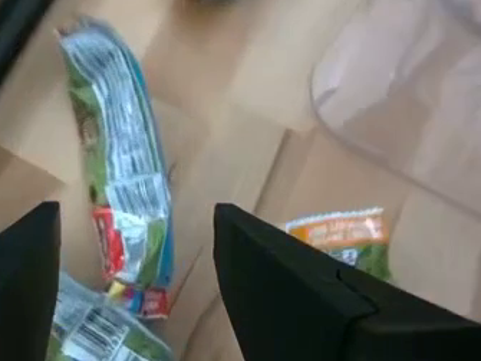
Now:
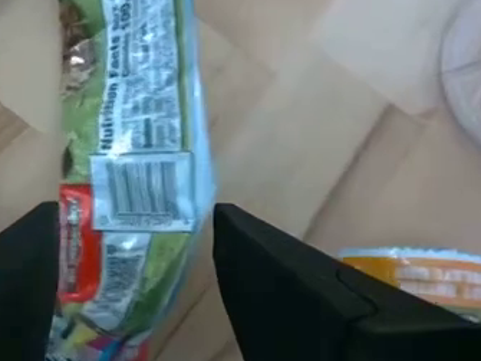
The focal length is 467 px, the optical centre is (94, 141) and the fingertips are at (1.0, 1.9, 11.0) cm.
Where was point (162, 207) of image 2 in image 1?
[150, 206]
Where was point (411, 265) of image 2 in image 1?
[316, 226]
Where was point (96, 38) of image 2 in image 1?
[97, 117]
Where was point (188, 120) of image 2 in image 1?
[155, 151]
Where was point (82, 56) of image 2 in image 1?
[90, 130]
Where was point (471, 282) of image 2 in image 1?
[350, 228]
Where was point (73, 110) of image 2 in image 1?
[91, 162]
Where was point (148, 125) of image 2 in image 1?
[133, 160]
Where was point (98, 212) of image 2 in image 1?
[116, 218]
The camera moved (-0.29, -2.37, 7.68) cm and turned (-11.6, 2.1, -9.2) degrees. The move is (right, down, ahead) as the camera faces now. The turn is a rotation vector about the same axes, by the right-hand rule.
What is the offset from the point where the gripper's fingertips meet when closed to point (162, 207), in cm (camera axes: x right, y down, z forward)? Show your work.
In image 1: (150, 206)
Lens distortion: small
With the camera's turn undone = (150, 206) rotated by (11.6, -2.1, 9.2) degrees = (129, 118)
Disparity in y = 118 − 207 = -89 px
Pixels from centre = 118 − 141 = -23 px
Depth = (focal length × move down − pixels from centre × move ahead) / disparity = (467 × (-2.37) − (-23) × 7.68) / (-89) = (-1106.79 − (-176.64)) / (-89) = -930.15 / (-89) = 10.5 cm
Right of the camera = (x − centre x) × depth / focal length = (162 − 94) × 10.5 / 467 = 1.5 cm
Down from the camera = (y − centre y) × depth / focal length = (207 − 141) × 10.5 / 467 = 1.5 cm
Offset = (right, down, depth) − fingertips = (1.5, 1.5, 10.5) − (1.0, 1.9, 11.0) = (0.5, -0.4, -0.5) cm
Would closing now pinch that exact spot? yes
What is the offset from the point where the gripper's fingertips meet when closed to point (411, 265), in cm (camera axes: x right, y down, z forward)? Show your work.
In image 1: (316, 226)
Lens distortion: small
With the camera's turn undone = (316, 226) rotated by (11.6, -2.1, 9.2) degrees = (282, 162)
Disparity in x = 282 − 411 = -129 px
Pixels from centre = 282 − 94 = 188 px
Depth = (focal length × move right − pixels from centre × move ahead) / disparity = (467 × (-0.29) − 188 × 7.68) / (-129) = (-135.43 − 1443.84) / (-129) = -1579.27 / (-129) = 12.2 cm
Right of the camera = (x − centre x) × depth / focal length = (411 − 94) × 12.2 / 467 = 8.3 cm
Down from the camera = (y − centre y) × depth / focal length = (265 − 141) × 12.2 / 467 = 3.2 cm
Offset = (right, down, depth) − fingertips = (8.3, 3.2, 12.2) − (1.0, 1.9, 11.0) = (7.3, 1.3, 1.2) cm
Would closing now pinch that exact spot? no
